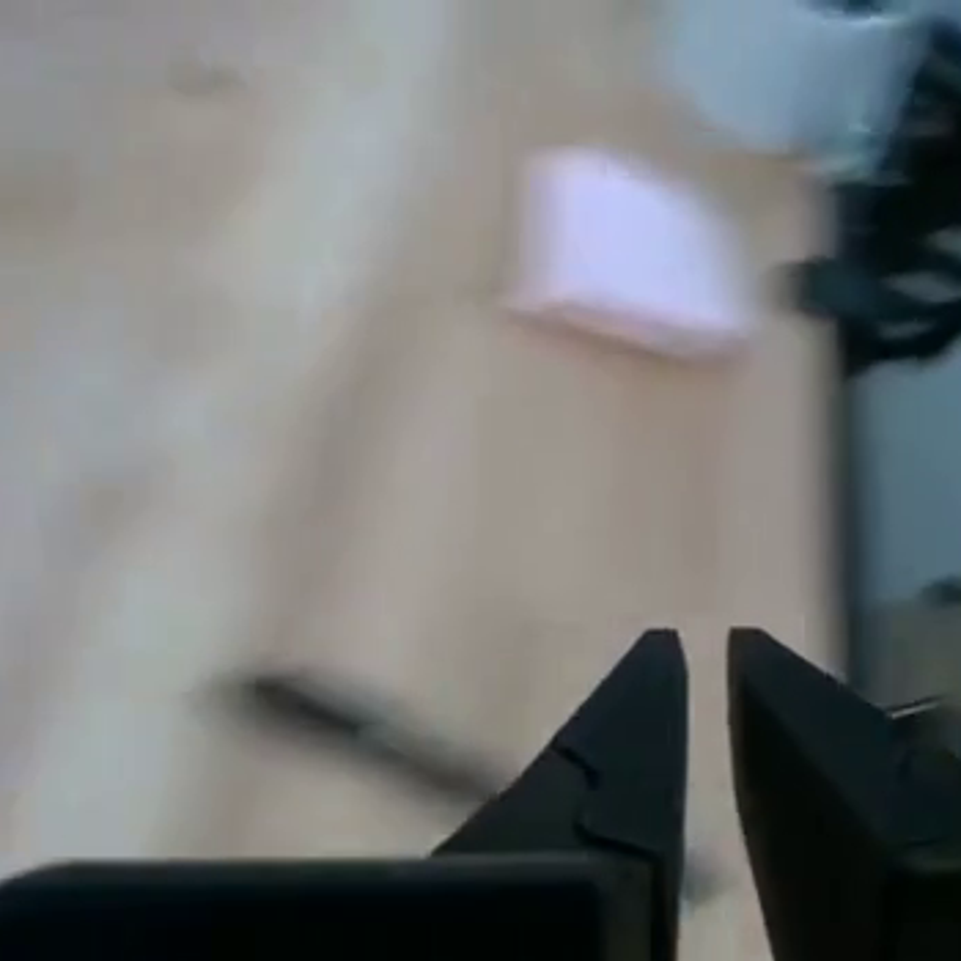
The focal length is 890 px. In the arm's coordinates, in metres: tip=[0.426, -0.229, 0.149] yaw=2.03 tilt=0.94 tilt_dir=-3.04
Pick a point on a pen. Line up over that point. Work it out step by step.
Pen: pixel (347, 739)
Where the gripper would land: (404, 836)
Offset right in the image ≈ -0.017 m
Offset up in the image ≈ 0.023 m
Image right, in the arm's axes = (cos(yaw), sin(yaw)) = (cos(2.03), sin(2.03)) = (-0.443, 0.896)
Image up, in the arm's axes = (-sin(yaw), cos(yaw)) = (-0.896, -0.443)
Move = offset right × image right + offset up × image up = -0.017 × (-0.443, 0.896) + 0.023 × (-0.896, -0.443) = (-0.013, -0.025) m
Goal = tip + move = (0.426, -0.229) + (-0.013, -0.025) = (0.413, -0.254) m
Distance to move = √((-0.013)² + (-0.025)²) = 0.028 m
Already lined up (within 0.02 m)? 0.028 ≥ 0.02, so no
